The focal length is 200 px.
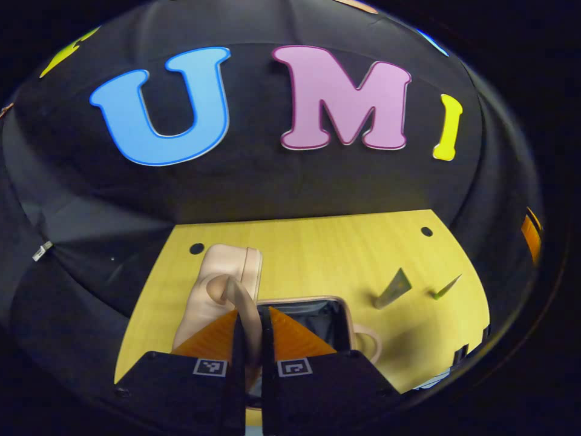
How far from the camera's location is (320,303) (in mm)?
387

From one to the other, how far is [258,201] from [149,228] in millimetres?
465

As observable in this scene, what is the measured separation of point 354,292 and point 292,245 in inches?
10.09

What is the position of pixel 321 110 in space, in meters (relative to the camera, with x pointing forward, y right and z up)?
(0.334, 0.074, 0.243)

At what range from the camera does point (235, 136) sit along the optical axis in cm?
37.6

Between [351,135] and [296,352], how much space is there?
0.44 metres

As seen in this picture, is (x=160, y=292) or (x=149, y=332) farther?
(x=160, y=292)

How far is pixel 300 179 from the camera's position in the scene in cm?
51.8

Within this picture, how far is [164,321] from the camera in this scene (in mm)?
367

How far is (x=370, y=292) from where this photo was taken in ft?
1.52

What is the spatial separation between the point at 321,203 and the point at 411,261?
14.96 inches

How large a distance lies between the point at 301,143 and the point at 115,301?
2.957 ft

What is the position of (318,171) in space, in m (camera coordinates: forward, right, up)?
(0.498, 0.078, 0.140)

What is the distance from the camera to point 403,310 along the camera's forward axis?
405 millimetres

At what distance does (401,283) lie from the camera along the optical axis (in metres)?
0.36

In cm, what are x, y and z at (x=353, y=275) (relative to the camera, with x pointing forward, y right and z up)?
(51.1, 18.6, -18.2)

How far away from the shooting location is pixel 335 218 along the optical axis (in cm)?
70.9

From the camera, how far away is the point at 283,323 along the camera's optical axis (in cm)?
11.8

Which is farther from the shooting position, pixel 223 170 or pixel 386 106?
pixel 223 170

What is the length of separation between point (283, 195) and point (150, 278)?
0.53 metres
